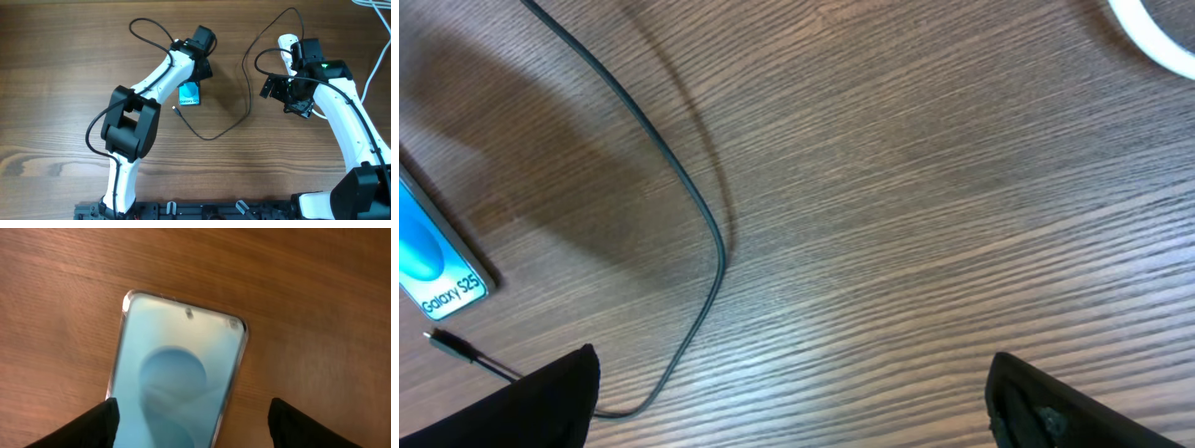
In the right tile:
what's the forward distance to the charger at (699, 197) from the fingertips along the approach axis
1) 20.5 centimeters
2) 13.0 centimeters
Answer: 2) 13.0 centimeters
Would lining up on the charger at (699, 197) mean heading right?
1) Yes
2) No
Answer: 2) No
